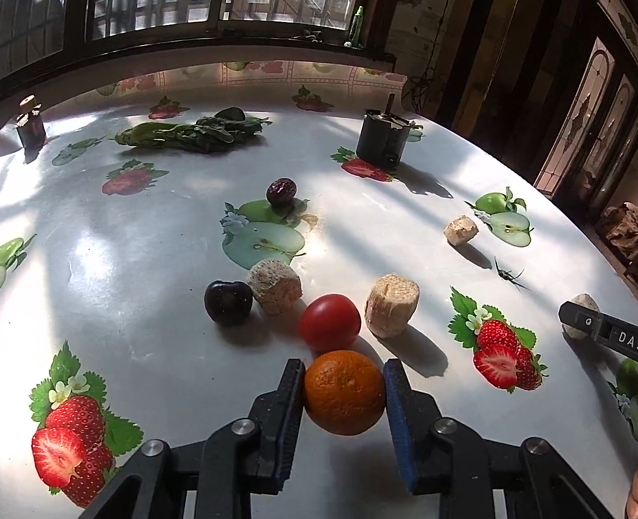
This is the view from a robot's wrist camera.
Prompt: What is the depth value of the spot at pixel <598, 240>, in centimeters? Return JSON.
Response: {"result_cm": 230.8}

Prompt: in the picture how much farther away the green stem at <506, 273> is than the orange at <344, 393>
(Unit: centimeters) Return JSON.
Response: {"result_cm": 13.9}

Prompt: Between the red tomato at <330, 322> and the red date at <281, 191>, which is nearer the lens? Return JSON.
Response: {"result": "red tomato"}

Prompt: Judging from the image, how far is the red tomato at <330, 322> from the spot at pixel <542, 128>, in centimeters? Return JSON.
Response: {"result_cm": 246.1}

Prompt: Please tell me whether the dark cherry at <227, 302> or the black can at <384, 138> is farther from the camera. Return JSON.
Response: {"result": "black can"}

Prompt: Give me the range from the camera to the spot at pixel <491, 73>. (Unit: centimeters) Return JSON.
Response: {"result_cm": 94.1}

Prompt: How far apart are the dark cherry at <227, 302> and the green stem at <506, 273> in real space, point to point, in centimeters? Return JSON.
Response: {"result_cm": 23.2}

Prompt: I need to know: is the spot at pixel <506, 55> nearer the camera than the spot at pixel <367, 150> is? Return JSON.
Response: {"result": false}

